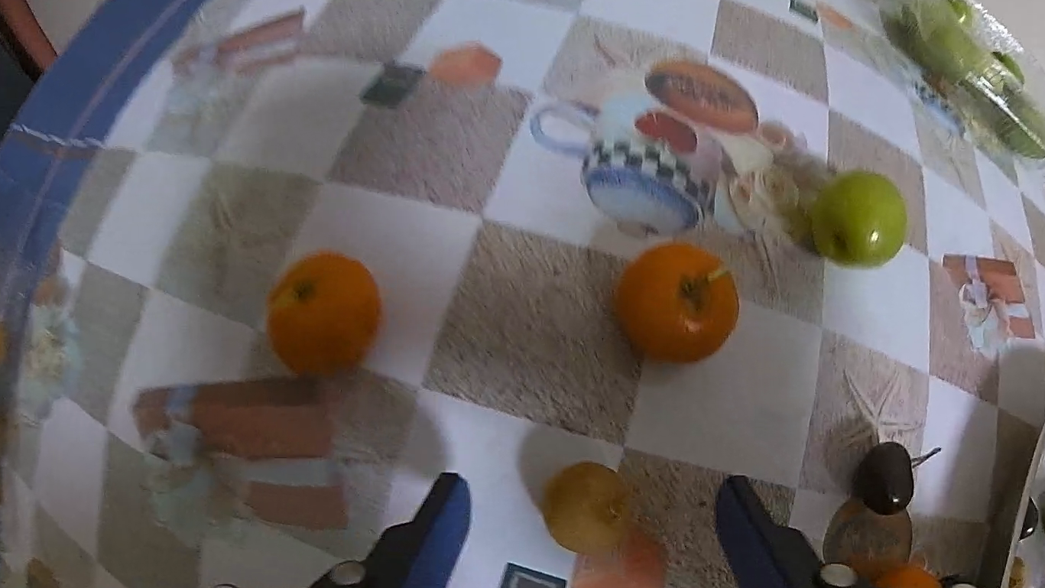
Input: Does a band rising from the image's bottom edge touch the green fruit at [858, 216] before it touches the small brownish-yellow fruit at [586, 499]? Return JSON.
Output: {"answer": "no"}
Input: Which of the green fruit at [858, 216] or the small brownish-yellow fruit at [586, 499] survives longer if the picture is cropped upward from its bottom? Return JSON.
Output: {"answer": "the green fruit"}
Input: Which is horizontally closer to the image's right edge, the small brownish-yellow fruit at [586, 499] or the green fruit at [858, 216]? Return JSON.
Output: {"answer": "the green fruit"}
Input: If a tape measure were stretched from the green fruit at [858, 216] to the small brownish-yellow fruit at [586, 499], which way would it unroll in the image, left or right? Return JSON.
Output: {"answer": "left"}
